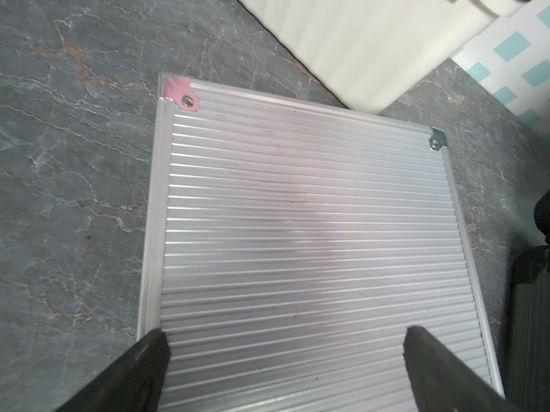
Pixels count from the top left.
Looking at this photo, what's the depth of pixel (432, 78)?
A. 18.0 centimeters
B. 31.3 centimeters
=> B
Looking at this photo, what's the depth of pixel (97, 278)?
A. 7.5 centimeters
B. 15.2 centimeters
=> B
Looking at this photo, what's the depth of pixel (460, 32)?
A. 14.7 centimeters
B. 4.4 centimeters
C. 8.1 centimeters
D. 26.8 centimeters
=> A
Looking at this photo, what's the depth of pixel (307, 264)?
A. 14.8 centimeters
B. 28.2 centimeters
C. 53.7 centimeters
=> A
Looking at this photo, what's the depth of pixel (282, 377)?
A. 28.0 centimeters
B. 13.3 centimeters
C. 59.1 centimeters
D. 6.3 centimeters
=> B
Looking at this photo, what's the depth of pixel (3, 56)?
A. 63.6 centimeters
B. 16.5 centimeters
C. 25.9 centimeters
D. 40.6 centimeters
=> B
